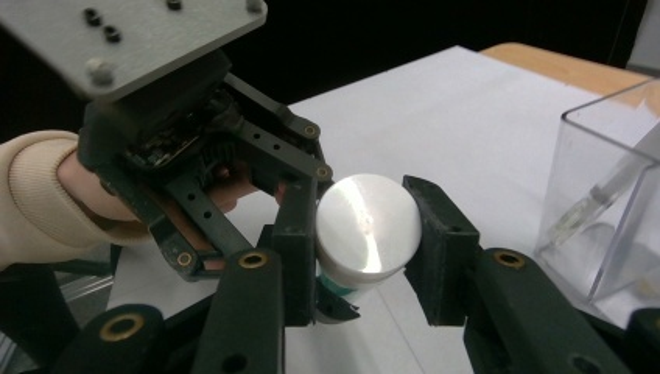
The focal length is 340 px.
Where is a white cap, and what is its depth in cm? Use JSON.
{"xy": [368, 214], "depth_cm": 8.7}
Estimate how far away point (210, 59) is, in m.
0.137
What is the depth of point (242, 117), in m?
0.157
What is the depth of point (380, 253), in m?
0.082
